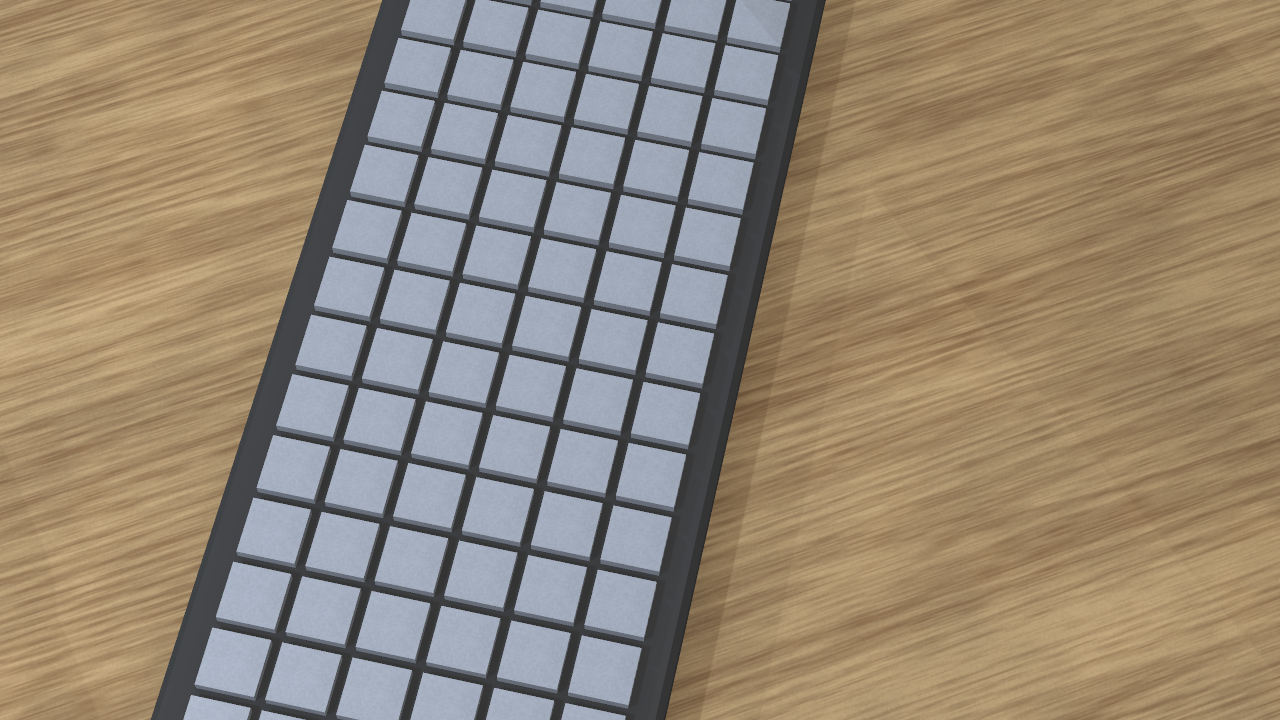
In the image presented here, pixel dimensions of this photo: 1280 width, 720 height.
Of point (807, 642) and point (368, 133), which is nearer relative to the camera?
point (807, 642)

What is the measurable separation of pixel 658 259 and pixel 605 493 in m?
0.075

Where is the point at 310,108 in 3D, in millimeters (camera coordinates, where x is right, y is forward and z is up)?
(-99, 737, 75)

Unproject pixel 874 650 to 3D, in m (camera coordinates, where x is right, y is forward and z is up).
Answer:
(0.063, 0.662, -0.078)

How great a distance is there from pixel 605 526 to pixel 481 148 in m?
0.123

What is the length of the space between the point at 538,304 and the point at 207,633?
0.129m

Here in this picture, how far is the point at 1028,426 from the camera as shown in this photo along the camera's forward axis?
69.3cm

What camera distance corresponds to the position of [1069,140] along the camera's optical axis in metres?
0.736

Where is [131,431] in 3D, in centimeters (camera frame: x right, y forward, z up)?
(-14.2, 68.8, -2.0)

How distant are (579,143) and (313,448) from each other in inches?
4.76

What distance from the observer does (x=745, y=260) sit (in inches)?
27.54

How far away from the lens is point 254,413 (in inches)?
26.61

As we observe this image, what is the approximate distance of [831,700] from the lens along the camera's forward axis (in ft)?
2.151

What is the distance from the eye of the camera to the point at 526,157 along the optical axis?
27.97 inches

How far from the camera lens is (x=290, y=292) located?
69.4 cm

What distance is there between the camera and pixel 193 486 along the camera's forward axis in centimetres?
68.1

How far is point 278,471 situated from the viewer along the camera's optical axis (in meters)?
0.665

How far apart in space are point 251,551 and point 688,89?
18.9 cm

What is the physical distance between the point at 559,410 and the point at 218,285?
0.362 feet

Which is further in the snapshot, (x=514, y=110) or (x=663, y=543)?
(x=514, y=110)
